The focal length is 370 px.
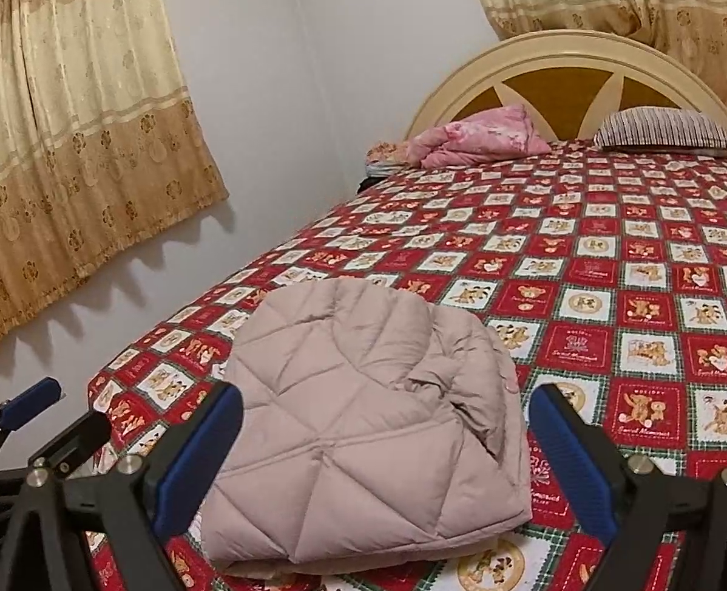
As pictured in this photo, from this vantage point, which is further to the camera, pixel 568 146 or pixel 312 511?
pixel 568 146

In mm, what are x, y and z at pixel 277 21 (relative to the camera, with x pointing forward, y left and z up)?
(1763, 553, 1650)

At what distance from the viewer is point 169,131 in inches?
54.74

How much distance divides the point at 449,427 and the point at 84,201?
1529mm

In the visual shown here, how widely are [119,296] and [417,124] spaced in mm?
1708

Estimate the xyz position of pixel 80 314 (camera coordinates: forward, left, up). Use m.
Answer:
(1.219, 1.185, -0.087)

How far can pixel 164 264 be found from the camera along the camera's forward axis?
1534mm

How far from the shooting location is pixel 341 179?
240.1 cm

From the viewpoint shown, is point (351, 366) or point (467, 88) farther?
point (467, 88)

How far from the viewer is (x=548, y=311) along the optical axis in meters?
0.449

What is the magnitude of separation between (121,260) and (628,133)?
2065 millimetres

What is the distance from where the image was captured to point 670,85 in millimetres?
950

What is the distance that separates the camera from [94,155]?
44.38 inches

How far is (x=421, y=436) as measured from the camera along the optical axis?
234 millimetres

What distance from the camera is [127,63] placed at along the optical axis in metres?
1.144

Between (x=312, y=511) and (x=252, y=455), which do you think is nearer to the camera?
(x=312, y=511)

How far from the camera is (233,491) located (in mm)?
246

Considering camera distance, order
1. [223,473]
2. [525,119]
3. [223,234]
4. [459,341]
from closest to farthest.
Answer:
1. [223,473]
2. [459,341]
3. [525,119]
4. [223,234]

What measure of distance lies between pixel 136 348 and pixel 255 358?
50.7cm

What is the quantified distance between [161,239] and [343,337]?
150.2 centimetres

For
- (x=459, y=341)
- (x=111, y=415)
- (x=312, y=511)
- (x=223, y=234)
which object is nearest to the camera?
(x=312, y=511)

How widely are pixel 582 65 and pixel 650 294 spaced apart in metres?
1.365

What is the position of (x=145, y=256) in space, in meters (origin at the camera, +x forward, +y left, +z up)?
(1.453, 0.980, 0.169)
